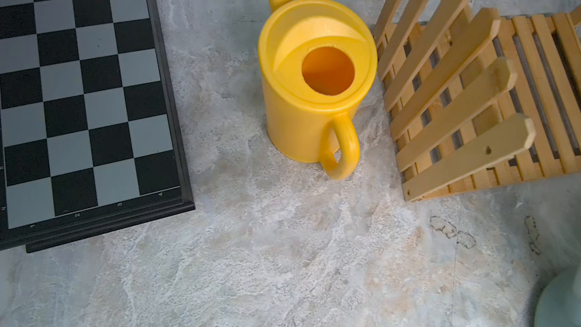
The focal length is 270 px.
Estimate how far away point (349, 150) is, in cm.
22.0
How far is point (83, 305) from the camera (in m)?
0.263
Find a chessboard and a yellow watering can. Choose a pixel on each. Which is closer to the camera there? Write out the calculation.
Chessboard: pixel (85, 167), depth ≈ 25.4 cm
Yellow watering can: pixel (316, 45), depth ≈ 21.4 cm
Depths: 21.4 < 25.4
Closer: yellow watering can
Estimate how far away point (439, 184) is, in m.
0.251
